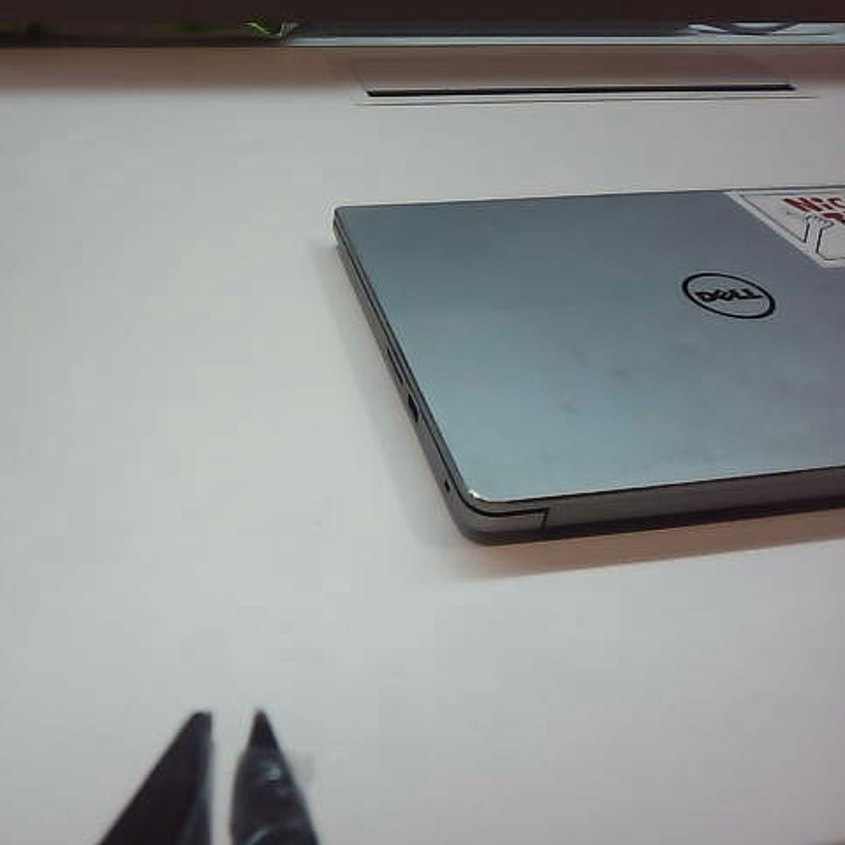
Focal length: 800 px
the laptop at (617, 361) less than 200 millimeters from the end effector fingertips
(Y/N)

N

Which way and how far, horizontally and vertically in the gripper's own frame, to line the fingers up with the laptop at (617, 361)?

133 millimeters right, 58 millimeters down

